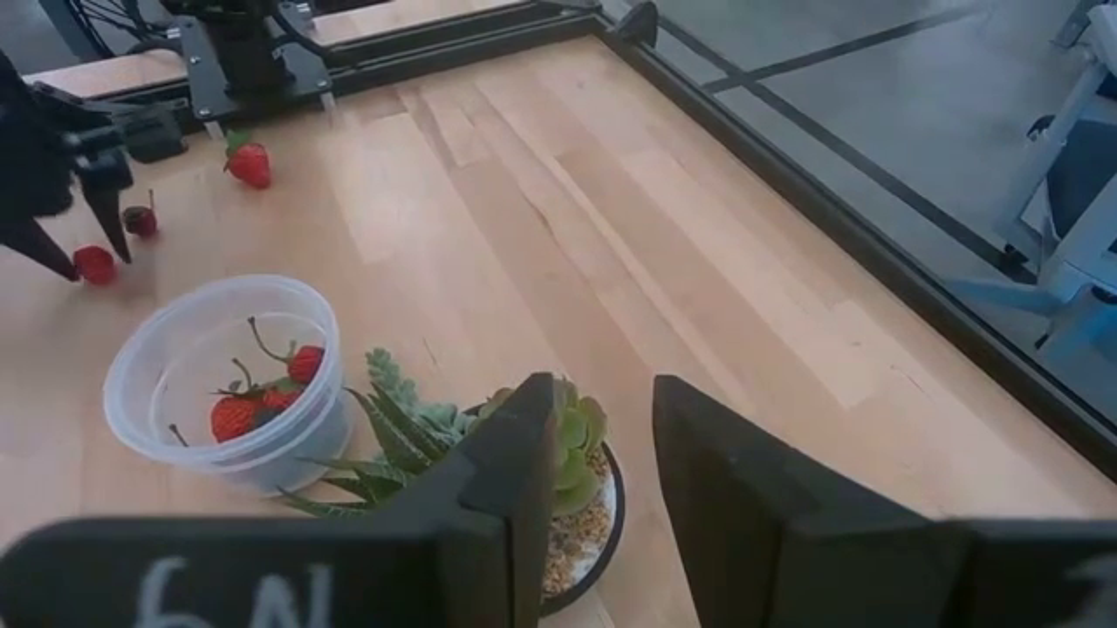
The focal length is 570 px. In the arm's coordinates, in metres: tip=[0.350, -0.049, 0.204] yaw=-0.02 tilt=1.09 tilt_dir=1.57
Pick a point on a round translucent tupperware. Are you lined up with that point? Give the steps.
Round translucent tupperware: pixel (220, 374)
Where the gripper would land if lowered straight down: below the image
Offset right in the image ≈ -0.209 m
Offset up in the image ≈ 0.129 m
Image right, in the arm's axes = (cos(yaw), sin(yaw)) = (cos(-0.02), sin(-0.02)) = (1.000, -0.020)
Image up, in the arm's axes = (-sin(yaw), cos(yaw)) = (0.020, 1.000)
Move = offset right * image right + offset up * image up = -0.209 * (1.000, -0.020) + 0.129 * (0.020, 1.000) = (-0.206, 0.133) m
Target = tip + move = (0.350, -0.049) + (-0.206, 0.133) = (0.144, 0.084) m
Length of the move = sqrt((-0.206)^2 + 0.133^2) = 0.245 m
Lined up (within 0.02 m)? 0.245 >= 0.02, so no
